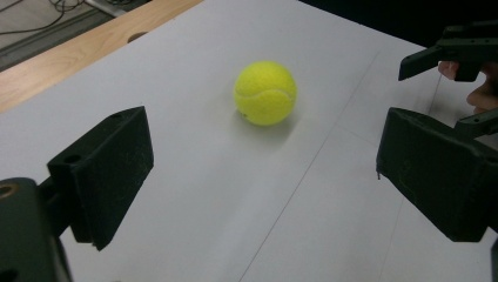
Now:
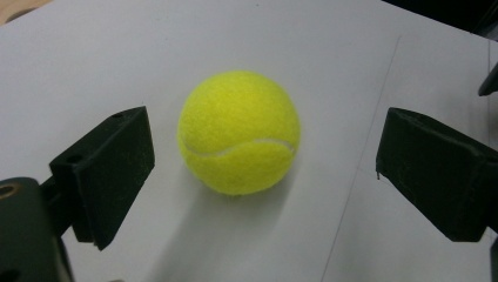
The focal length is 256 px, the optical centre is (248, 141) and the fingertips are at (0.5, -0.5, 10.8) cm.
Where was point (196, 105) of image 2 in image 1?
[246, 74]
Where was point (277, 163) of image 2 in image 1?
[283, 103]
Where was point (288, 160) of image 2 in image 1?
[288, 103]
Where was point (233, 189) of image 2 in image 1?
[260, 116]
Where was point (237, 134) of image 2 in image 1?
[264, 86]
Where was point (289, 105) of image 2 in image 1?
[290, 76]
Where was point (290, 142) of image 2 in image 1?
[290, 94]
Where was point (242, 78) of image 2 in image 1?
[268, 63]
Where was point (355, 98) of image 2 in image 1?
[339, 87]
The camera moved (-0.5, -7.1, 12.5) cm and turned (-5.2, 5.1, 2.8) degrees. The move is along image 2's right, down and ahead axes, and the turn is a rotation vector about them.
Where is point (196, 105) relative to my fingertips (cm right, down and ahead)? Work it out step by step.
Same point in image 1: (246, 74)
Lens distortion: small
Without the rotation = (246, 74) rotated by (5.2, -5.1, -2.8) degrees = (219, 49)
Shift in y = 49 - 105 = -56 px
Pixels from centre = 49 - 141 = -92 px
Depth = (focal length * move down - pixels from centre * move ahead) / shift = (256 * (-7.1) - (-92) * 12.5) / (-56) = (-1817.6 - (-1150)) / (-56) = -667.6 / (-56) = 11.9 cm
Right of the camera = (x - centre x) * depth / focal length = (196 - 248) * 11.9 / 256 = -2.4 cm
Down from the camera = (y - centre y) * depth / focal length = (105 - 141) * 11.9 / 256 = -1.7 cm
From the fingertips = (right, down, depth) - fingertips = (-2.4, -1.7, 11.9) - (0.5, -0.5, 10.8) = (-2.9, -1.2, 1.1) cm
Between the fingers? no
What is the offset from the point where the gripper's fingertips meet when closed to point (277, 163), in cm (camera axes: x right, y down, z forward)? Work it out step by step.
Same point in image 1: (283, 103)
Lens distortion: small
Without the rotation = (283, 103) rotated by (5.2, -5.1, -2.8) degrees = (258, 78)
Shift in y = 78 - 163 = -85 px
Pixels from centre = 78 - 141 = -63 px
Depth = (focal length * move down - pixels from centre * move ahead) / shift = (256 * (-7.1) - (-63) * 12.5) / (-85) = (-1817.6 - (-787.5)) / (-85) = -1030.1 / (-85) = 12.1 cm
Right of the camera = (x - centre x) * depth / focal length = (277 - 248) * 12.1 / 256 = 1.4 cm
Down from the camera = (y - centre y) * depth / focal length = (163 - 141) * 12.1 / 256 = 1.0 cm
From the fingertips = (right, down, depth) - fingertips = (1.4, 1.0, 12.1) - (0.5, -0.5, 10.8) = (0.9, 1.5, 1.3) cm
Between the fingers? no
